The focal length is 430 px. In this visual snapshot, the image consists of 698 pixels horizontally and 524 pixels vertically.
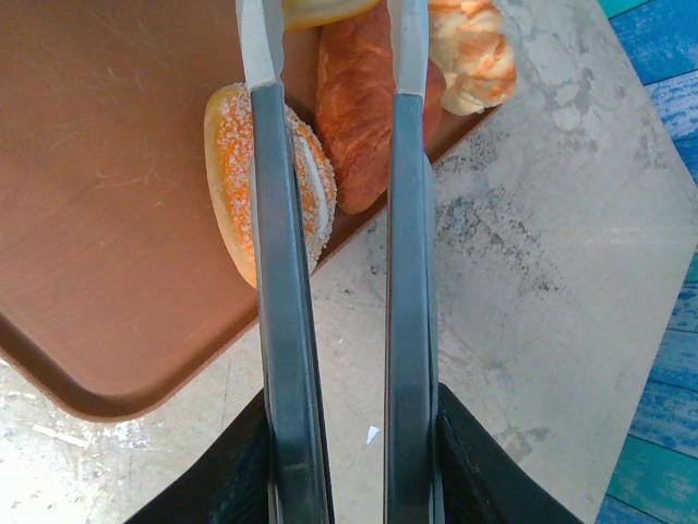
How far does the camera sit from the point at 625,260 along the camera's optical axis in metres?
0.48

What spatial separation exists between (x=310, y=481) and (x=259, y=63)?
0.284 ft

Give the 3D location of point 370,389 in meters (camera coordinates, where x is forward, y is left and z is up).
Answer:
(0.308, -0.015, -0.093)

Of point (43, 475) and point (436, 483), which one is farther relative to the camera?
point (43, 475)

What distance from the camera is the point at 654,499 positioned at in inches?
19.35

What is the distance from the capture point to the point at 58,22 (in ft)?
0.66

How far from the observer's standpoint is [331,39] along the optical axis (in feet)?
0.82

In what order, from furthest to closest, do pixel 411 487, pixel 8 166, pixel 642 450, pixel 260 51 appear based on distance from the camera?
1. pixel 642 450
2. pixel 8 166
3. pixel 260 51
4. pixel 411 487

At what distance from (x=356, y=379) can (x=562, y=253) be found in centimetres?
25.0

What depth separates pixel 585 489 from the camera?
0.46 m

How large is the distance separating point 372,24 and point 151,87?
0.13 metres

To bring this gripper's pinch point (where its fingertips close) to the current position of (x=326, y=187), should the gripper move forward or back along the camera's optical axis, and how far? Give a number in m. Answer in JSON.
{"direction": "forward", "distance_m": 0.134}

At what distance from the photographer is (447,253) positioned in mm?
340

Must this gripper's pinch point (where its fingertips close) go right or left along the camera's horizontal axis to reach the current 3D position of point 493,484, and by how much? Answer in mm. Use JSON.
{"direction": "right", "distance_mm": 18}

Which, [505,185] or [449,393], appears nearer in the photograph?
[449,393]

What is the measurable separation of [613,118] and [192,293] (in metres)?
0.46

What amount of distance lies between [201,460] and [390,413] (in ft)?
0.11

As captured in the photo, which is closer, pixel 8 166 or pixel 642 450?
pixel 8 166

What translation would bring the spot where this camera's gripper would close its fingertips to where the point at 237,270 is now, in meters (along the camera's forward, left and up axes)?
(0.156, 0.067, 0.026)

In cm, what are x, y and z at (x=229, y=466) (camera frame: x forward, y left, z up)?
(6.1, 1.7, -3.0)

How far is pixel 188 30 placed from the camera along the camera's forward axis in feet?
0.76

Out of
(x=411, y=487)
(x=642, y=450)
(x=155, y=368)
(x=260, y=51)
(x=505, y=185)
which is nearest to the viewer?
(x=411, y=487)

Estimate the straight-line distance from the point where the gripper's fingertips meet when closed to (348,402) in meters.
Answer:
0.21

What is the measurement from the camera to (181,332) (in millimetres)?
237

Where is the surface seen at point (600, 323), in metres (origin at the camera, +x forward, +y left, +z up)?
(0.457, -0.271, -0.069)

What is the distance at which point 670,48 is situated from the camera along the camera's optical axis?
1.469ft

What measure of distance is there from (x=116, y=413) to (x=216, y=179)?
0.13m
